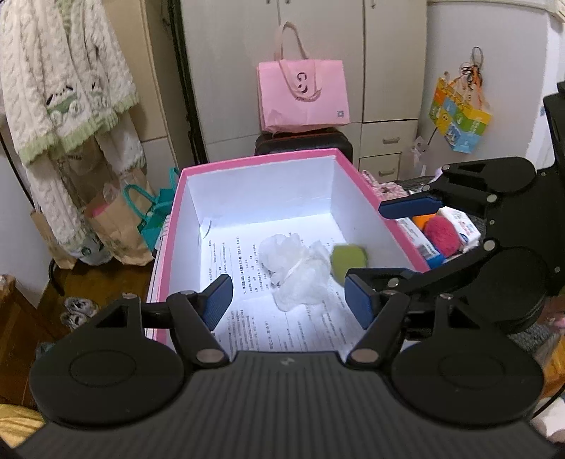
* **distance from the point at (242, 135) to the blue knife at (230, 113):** not in view
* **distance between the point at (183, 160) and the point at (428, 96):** 124.3 centimeters
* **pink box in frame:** yes
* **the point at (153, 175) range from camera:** 115.5 centimeters
